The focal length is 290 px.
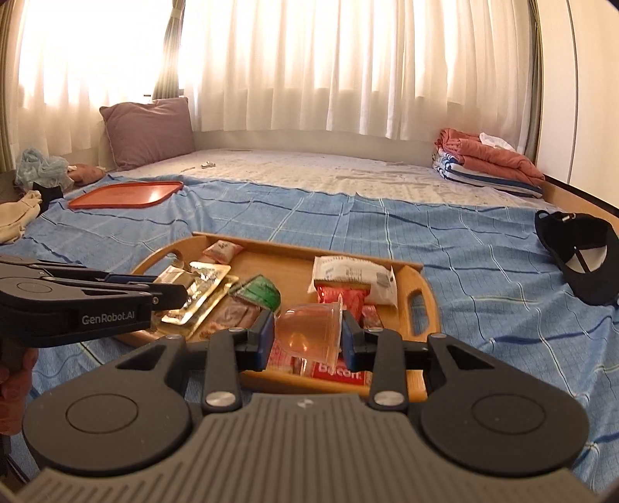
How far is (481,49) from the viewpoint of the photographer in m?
1.16

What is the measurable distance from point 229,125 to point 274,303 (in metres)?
1.65

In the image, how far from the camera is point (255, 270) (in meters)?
0.40

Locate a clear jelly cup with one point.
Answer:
(310, 329)

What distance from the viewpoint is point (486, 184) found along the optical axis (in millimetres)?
1120

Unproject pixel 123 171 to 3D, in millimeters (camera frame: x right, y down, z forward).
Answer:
(-876, -360, 1148)

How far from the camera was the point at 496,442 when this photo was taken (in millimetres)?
36

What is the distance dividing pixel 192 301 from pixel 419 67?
165.8cm

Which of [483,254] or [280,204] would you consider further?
[280,204]

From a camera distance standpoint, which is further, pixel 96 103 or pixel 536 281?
pixel 96 103

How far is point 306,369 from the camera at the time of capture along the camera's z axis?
0.761 ft

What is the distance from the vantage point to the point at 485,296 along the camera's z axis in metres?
0.34

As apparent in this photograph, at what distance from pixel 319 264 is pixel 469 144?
43.22 inches

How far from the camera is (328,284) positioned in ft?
1.02

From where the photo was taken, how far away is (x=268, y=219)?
0.60 metres

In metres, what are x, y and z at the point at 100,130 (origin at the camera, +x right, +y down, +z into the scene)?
(-1.068, -0.603, 1.126)

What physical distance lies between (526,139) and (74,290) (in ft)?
6.50
